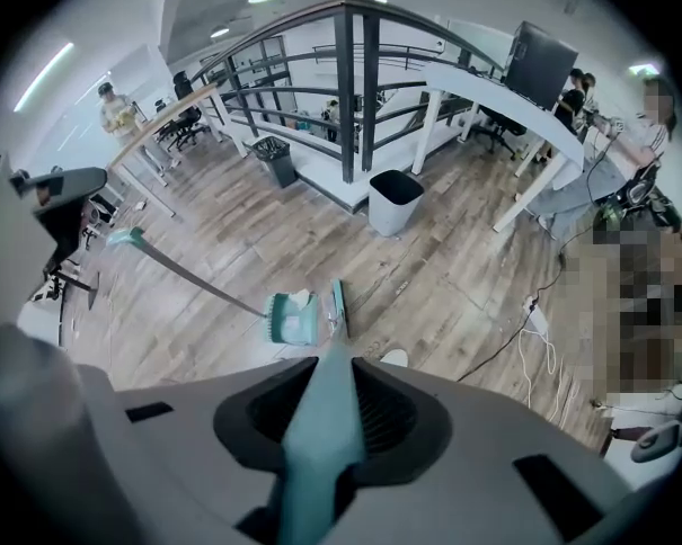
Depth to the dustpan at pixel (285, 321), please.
The dustpan at pixel (285, 321) sits 77.6 centimetres from the camera.

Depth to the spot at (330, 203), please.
The spot at (330, 203) sits 104.6 centimetres from the camera.

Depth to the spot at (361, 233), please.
The spot at (361, 233) sits 94.7 centimetres from the camera.

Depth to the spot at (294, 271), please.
The spot at (294, 271) sits 87.7 centimetres from the camera.

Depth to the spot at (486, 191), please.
The spot at (486, 191) sits 107.4 centimetres from the camera.

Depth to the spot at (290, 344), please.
The spot at (290, 344) sits 73.6 centimetres from the camera.

